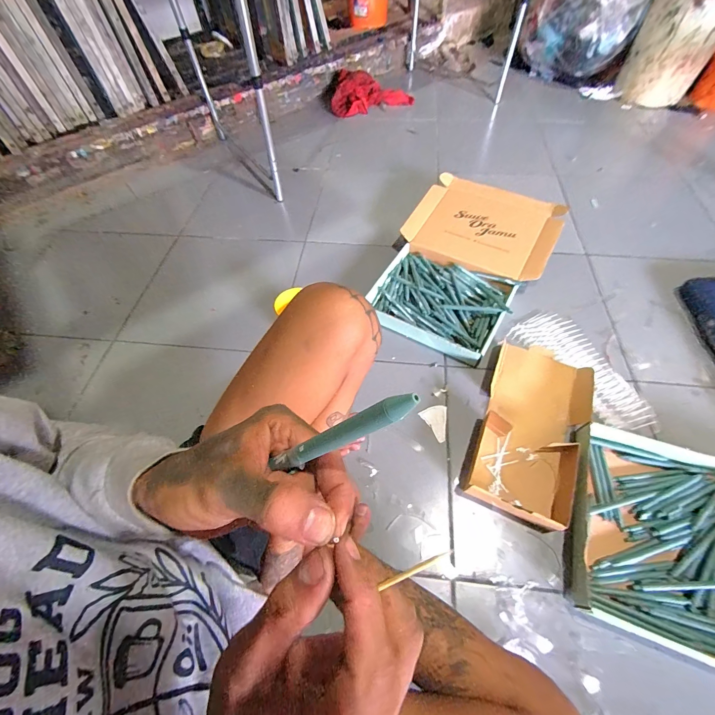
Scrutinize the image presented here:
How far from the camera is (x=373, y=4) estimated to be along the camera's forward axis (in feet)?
4.67

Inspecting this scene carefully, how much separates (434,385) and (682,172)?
1.11 metres

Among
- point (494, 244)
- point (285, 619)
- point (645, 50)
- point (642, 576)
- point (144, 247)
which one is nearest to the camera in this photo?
point (285, 619)

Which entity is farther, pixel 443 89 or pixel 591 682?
pixel 443 89

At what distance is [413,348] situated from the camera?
761 mm

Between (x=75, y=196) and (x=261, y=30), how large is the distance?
3.315 feet

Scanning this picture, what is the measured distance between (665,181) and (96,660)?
1.57 meters

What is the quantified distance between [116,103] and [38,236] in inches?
21.46

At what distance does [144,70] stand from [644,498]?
1864mm

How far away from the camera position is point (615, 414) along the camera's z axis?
0.66 meters

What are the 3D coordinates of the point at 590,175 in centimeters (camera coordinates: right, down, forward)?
(75.1, -58.8, 105.8)

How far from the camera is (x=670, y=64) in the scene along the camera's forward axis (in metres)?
1.14

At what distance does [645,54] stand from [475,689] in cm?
188.4

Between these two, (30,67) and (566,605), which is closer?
(566,605)

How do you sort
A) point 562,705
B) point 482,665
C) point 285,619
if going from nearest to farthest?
point 285,619
point 562,705
point 482,665

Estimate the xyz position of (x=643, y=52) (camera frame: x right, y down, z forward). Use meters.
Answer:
(1.023, -1.090, 1.172)

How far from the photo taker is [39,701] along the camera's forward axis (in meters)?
0.19

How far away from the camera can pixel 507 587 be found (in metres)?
0.52

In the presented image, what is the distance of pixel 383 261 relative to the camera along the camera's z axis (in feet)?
2.85

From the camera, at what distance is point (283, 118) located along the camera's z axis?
136.9 cm

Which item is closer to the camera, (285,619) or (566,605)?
(285,619)

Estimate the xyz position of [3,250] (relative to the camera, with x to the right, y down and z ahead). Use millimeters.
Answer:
(-1081, -326, 1002)

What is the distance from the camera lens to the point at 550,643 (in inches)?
19.07
